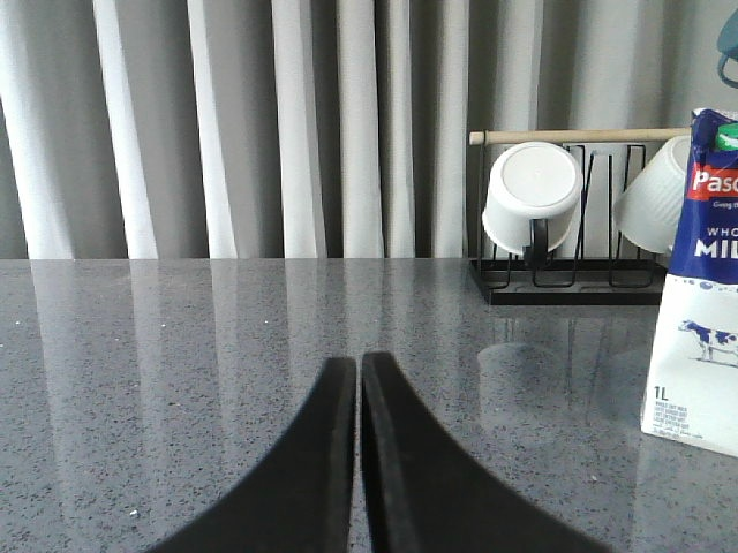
Is the point at (50, 252) nearer than 200 centimetres to the camera or not? Format: JSON
=> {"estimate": true}
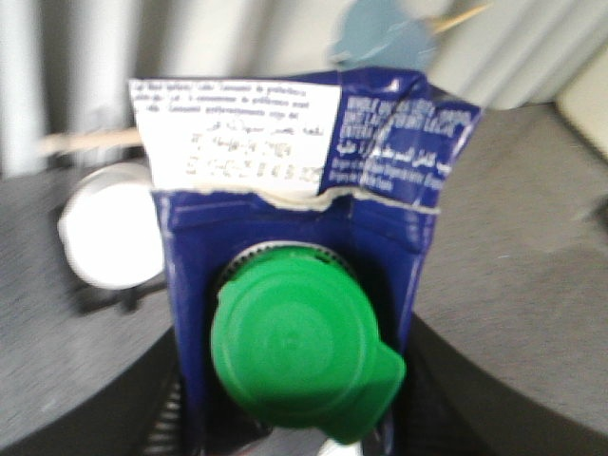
Is the point at (377, 417) nearer than 5 centimetres to the camera or not? Format: JSON
=> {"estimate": false}
